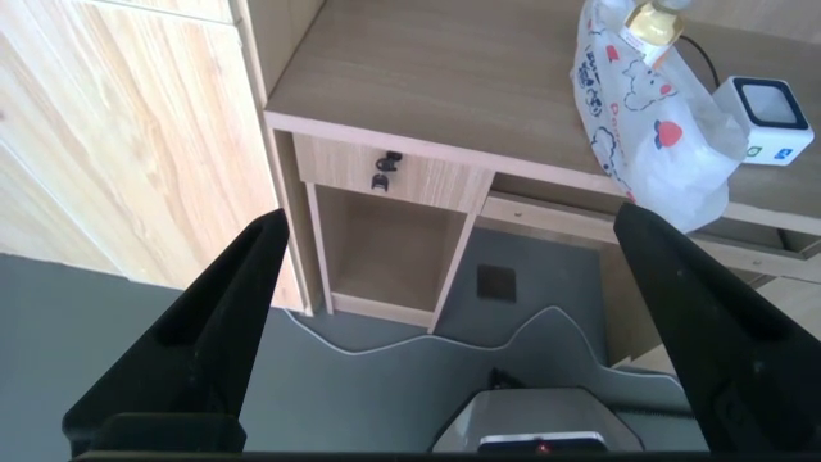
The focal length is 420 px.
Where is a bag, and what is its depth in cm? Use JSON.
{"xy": [668, 143], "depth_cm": 42.6}
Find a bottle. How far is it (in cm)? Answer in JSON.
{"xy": [654, 25], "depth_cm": 49.2}
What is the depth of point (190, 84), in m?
0.506
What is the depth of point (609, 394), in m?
1.049
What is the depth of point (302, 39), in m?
0.614
